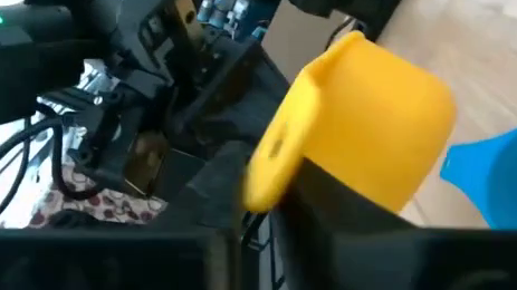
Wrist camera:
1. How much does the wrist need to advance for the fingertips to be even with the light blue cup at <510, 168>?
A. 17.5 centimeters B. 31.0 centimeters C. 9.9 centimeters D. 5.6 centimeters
C
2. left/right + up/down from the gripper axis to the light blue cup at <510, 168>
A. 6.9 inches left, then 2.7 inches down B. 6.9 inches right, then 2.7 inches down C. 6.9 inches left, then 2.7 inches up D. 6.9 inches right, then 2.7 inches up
B
